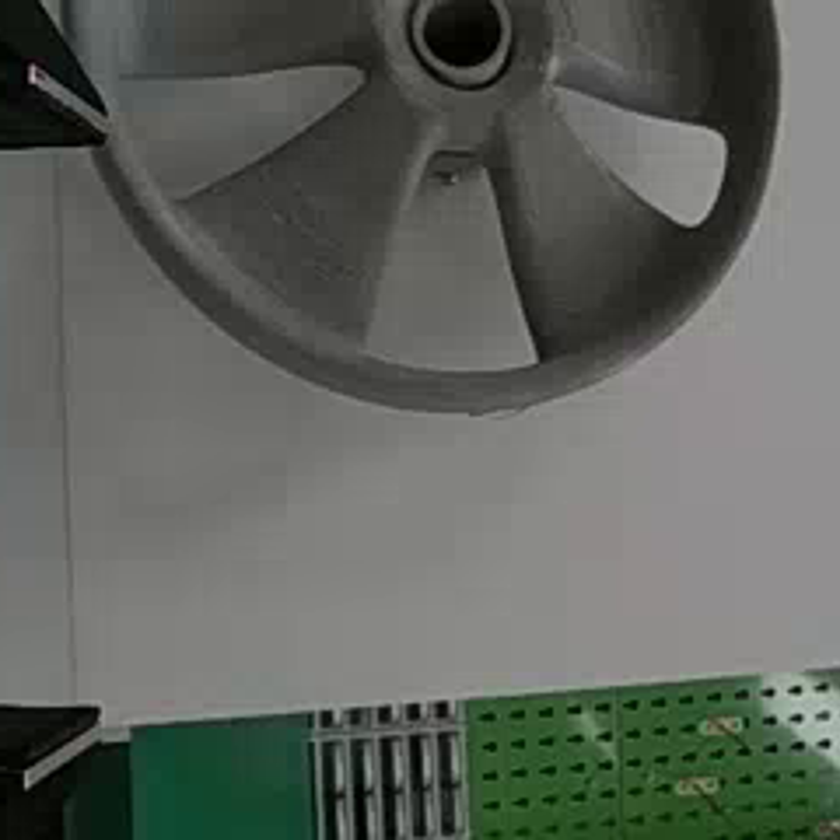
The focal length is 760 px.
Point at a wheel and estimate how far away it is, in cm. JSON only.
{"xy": [271, 243], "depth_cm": 29.2}
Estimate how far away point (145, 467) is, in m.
0.379
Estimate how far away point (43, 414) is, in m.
0.375
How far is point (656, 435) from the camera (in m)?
0.406
